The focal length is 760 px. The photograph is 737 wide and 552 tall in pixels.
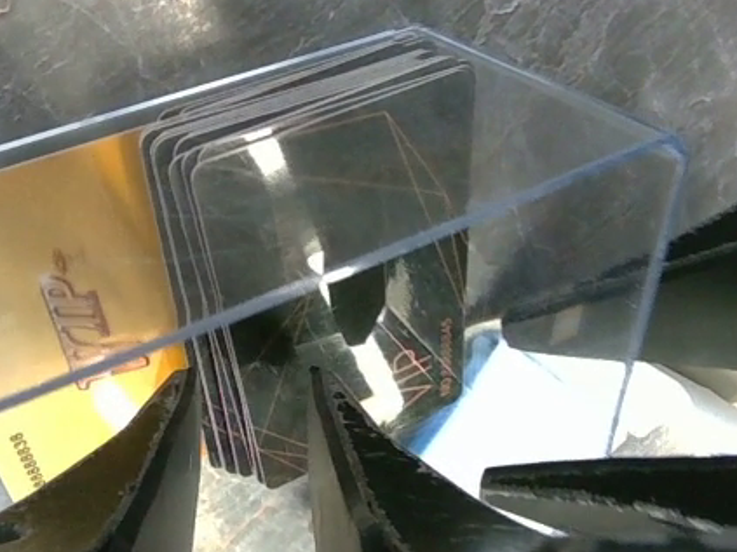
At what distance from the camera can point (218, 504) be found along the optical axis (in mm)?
201

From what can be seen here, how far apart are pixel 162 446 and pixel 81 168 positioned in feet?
0.191

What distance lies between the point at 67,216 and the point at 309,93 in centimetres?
5.2

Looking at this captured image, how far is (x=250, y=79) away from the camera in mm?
139

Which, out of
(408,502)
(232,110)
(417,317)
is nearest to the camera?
(408,502)

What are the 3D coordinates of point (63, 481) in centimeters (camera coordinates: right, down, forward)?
(-3.7, 2.5, 8.7)

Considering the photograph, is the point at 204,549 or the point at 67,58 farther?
the point at 204,549

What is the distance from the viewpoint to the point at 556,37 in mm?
175

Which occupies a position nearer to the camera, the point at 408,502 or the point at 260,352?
the point at 408,502

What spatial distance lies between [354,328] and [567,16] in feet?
0.274

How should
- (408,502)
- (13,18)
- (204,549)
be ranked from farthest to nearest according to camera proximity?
(204,549)
(13,18)
(408,502)

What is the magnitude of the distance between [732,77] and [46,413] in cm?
19.5

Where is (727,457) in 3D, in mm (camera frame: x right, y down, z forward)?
(55, 28, 124)

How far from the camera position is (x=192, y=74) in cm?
13.4

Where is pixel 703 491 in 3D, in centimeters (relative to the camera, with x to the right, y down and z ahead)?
(5.1, 3.3, 12.4)

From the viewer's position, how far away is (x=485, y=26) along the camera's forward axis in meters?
0.163

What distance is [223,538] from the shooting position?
0.692ft

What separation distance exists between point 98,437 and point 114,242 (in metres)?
0.050

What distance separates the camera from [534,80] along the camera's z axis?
0.588 ft

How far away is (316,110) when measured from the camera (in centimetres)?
14.6

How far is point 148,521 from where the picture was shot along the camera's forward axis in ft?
0.250

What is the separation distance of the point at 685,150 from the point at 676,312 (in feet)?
0.279

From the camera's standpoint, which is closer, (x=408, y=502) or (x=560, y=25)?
(x=408, y=502)
